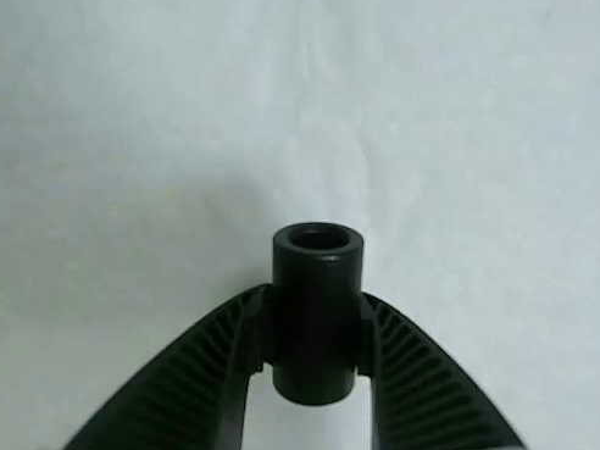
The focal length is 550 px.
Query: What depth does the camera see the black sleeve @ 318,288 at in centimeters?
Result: ~12.1 centimeters
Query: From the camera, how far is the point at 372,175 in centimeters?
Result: ~14.8 centimeters
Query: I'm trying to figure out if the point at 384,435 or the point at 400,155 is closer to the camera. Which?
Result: the point at 384,435
